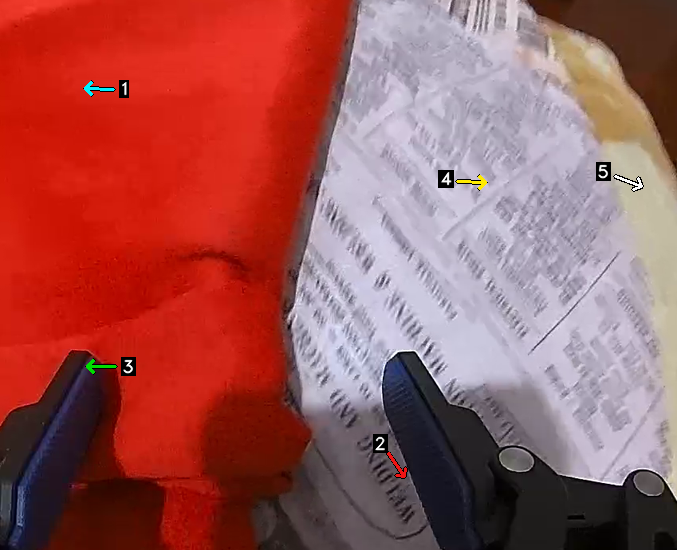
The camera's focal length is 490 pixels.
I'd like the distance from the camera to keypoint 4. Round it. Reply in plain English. The camera is 16 centimetres from keypoint 4.
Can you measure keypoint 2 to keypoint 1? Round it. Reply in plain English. It's about 16 centimetres.
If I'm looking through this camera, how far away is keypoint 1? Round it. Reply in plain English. Looks like 14 centimetres.
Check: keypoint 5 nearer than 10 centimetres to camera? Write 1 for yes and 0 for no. 0
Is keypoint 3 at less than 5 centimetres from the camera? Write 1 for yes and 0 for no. 0
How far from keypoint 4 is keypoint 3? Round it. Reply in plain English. That's roughly 14 centimetres.
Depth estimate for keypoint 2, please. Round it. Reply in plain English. 13 centimetres.
